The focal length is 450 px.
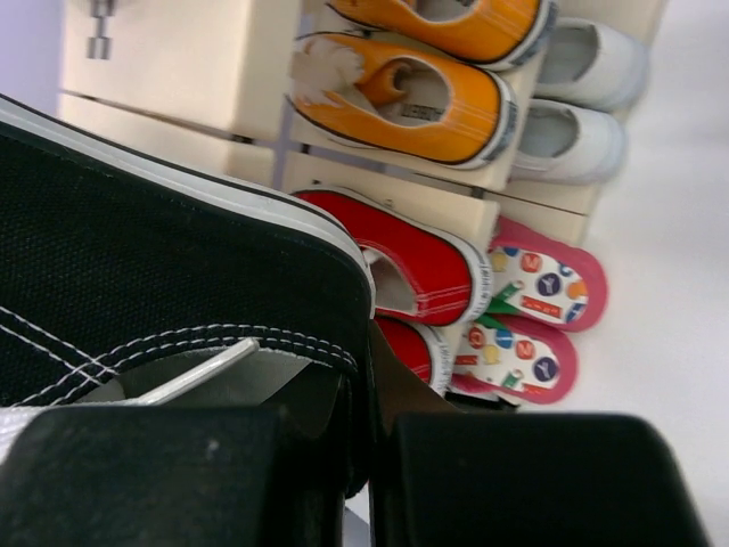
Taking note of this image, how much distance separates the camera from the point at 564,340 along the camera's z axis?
0.463 m

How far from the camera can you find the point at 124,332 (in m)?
0.103

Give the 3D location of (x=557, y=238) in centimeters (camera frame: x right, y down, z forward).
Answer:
(20.8, -4.0, 48.4)

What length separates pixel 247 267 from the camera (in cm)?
11.3

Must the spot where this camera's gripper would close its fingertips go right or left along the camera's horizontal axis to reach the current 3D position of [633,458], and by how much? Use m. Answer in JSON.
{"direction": "right", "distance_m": 0.023}

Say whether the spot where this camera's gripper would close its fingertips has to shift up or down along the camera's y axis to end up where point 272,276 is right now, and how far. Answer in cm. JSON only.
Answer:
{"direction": "up", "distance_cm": 1.8}

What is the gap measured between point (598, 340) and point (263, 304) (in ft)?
1.532

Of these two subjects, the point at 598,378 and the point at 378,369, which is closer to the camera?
the point at 378,369

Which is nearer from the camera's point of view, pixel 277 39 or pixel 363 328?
pixel 363 328

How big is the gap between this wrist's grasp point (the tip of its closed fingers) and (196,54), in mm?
134

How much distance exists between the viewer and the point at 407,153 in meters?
0.323

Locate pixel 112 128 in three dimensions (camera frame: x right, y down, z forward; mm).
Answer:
(-151, -88, 264)

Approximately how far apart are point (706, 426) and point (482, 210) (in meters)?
0.322

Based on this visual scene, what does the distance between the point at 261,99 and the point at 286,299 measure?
94mm

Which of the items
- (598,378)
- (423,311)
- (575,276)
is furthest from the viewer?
(598,378)

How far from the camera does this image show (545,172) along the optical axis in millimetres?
436

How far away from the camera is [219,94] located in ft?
0.565

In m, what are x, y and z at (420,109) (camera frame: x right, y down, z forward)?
(0.041, -0.123, 0.330)

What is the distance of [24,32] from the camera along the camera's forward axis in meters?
0.380

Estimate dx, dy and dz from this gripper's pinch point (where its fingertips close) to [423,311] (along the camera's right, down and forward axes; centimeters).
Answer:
(3.8, 0.3, 12.2)

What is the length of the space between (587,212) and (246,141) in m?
0.407

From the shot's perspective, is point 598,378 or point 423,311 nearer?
point 423,311

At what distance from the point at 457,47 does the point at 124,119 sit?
200 mm

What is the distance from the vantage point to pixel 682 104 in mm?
420

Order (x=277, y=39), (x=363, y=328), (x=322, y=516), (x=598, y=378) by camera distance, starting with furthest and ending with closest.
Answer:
(x=598, y=378) → (x=277, y=39) → (x=363, y=328) → (x=322, y=516)

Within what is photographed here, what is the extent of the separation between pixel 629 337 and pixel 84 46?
0.534 meters

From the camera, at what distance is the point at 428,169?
1.133 feet
